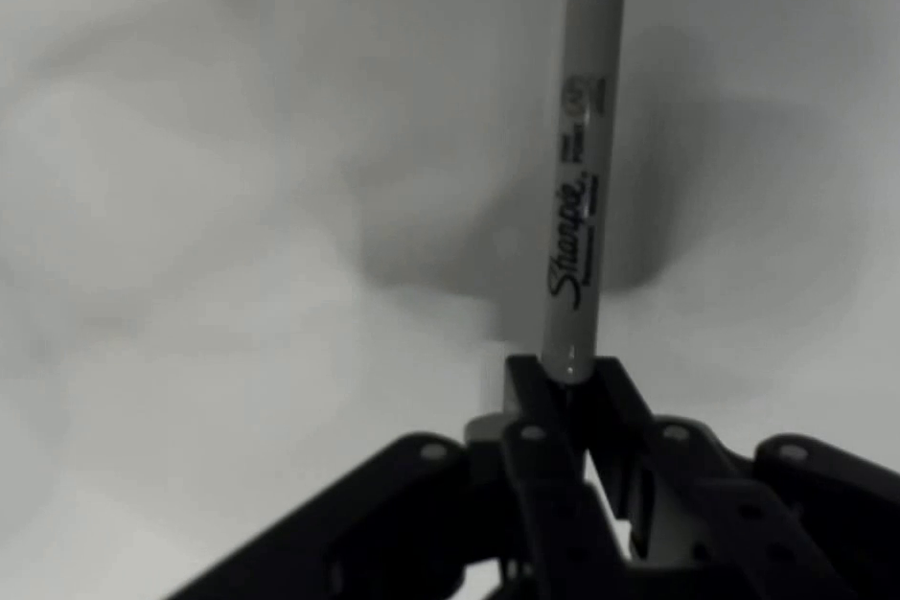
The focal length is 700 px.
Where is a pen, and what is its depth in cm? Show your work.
Location: (582, 173)
Opposite edges: (555, 179), (608, 183)
Size in pixels = sqrt((608 - 555)^2 + (183 - 179)^2) = 53 px
True size: about 1.1 cm
Depth = focal length * true size / size in pixels = 700 * 1.1 / 53 = 14.5 cm
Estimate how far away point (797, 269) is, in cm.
19.3
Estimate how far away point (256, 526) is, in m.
0.231
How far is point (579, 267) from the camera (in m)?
0.152
